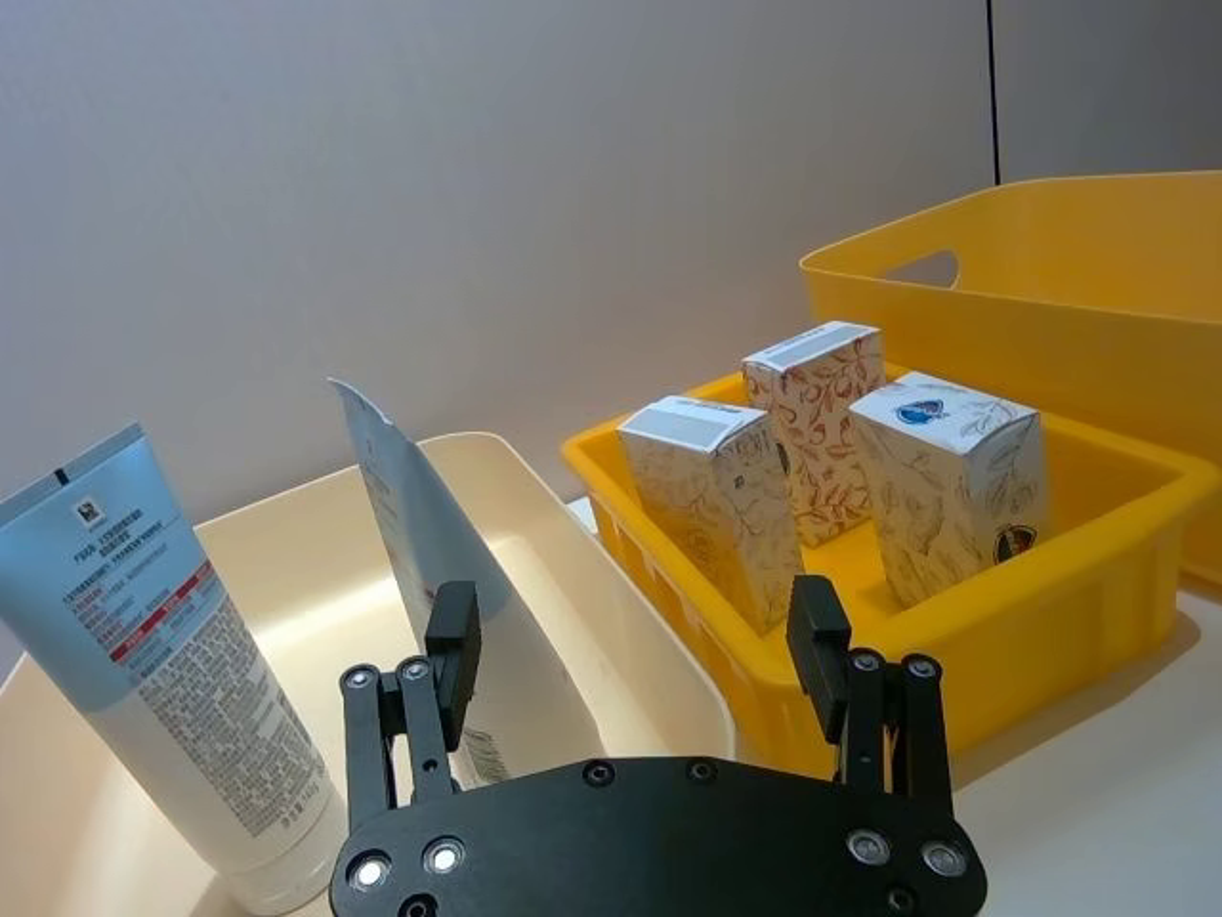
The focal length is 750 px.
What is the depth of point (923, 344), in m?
0.376
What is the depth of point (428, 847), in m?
0.113
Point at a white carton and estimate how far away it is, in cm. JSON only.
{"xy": [951, 453], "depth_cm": 25.0}
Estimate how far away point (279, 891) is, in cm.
26.9
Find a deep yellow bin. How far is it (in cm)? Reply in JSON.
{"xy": [1079, 314], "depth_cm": 28.8}
